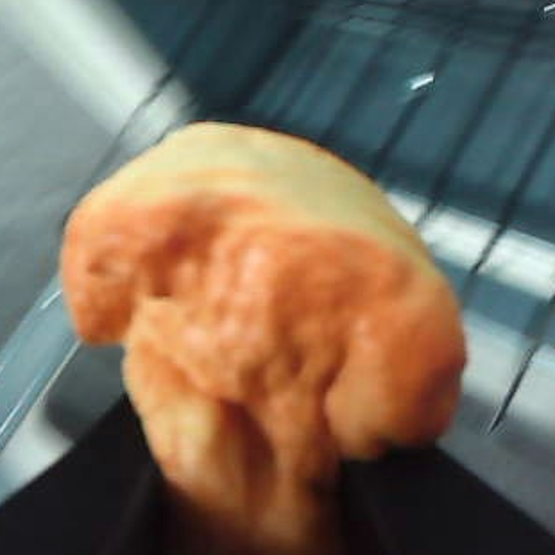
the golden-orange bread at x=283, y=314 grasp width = 3.4 cm
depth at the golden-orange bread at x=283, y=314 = 7.8 cm
